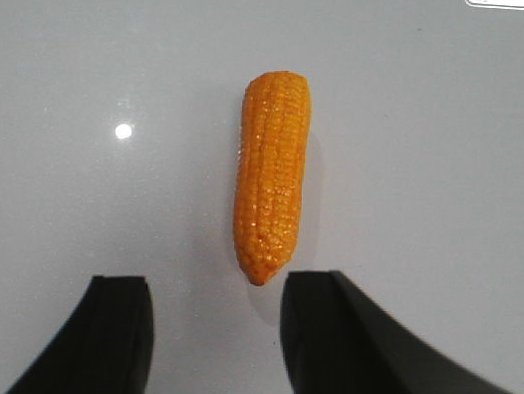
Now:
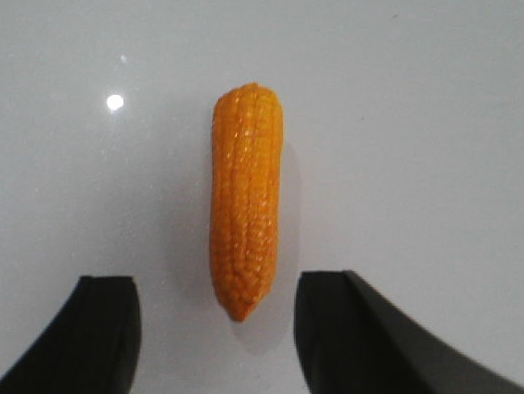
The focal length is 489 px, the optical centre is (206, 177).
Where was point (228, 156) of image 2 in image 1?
[258, 129]
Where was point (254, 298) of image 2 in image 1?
[277, 262]
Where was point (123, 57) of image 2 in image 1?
[158, 45]
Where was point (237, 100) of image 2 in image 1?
[269, 81]
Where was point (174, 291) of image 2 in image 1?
[195, 260]
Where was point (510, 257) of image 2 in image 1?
[523, 250]
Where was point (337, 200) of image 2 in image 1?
[357, 187]
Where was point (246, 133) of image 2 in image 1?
[277, 109]
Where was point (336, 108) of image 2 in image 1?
[358, 103]
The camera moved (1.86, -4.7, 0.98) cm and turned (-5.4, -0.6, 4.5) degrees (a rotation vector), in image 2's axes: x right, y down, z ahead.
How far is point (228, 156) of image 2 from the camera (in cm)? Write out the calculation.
In image 1: (258, 129)
Lens distortion: small
With the camera's turn undone = (258, 129) rotated by (5.4, 0.6, -4.5) degrees = (258, 78)
Shift in y = 78 - 156 = -78 px
Pixels from centre = 78 - 177 = -99 px
Depth = (focal length × move down - pixels from centre × move ahead) / shift = (489 × (-4.7) - (-99) × 0.98) / (-78) = (-2298.3 - (-97.02)) / (-78) = -2201.28 / (-78) = 28.2 cm
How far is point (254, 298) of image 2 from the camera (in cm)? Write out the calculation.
In image 1: (277, 262)
Lens distortion: small
With the camera's turn undone = (277, 262) rotated by (5.4, 0.6, -4.5) degrees = (286, 209)
Shift in y = 209 - 298 = -89 px
Pixels from centre = 209 - 177 = 32 px
Depth = (focal length × move down - pixels from centre × move ahead) / shift = (489 × (-4.7) - 32 × 0.98) / (-89) = (-2298.3 - 31.36) / (-89) = -2329.66 / (-89) = 26.2 cm
